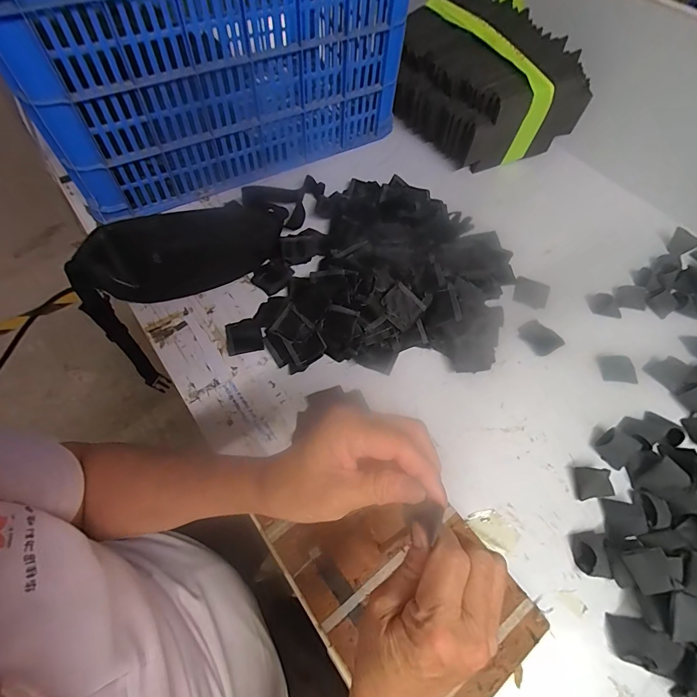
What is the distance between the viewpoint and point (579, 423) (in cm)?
49.3

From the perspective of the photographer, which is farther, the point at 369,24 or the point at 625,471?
the point at 369,24

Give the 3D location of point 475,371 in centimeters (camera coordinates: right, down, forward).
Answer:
(16.9, 3.1, 50.8)

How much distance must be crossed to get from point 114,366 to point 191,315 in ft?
3.412

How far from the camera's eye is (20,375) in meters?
1.349

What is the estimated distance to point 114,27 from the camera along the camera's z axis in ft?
1.512

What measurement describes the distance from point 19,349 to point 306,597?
1.500 metres

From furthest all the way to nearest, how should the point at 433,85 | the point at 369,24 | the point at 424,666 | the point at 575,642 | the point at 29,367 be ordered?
the point at 29,367, the point at 433,85, the point at 369,24, the point at 575,642, the point at 424,666

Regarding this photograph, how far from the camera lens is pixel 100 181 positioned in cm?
57.7

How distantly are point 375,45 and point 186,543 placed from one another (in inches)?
30.40

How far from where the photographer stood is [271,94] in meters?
0.614

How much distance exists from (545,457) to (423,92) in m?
0.657

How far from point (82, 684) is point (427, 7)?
1019 millimetres

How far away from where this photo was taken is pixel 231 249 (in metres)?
0.563

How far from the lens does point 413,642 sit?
0.190 m

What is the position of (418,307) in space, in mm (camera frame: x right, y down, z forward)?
(94, -54, 515)

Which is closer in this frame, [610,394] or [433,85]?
[610,394]

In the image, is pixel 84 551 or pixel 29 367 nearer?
pixel 84 551

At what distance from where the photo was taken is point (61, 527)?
245 mm

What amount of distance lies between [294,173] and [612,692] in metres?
0.835

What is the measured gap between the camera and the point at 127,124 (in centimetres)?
54.2

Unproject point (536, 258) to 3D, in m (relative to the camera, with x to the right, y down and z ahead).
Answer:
(0.311, -0.149, 0.634)

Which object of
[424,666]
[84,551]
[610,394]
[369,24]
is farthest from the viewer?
[369,24]
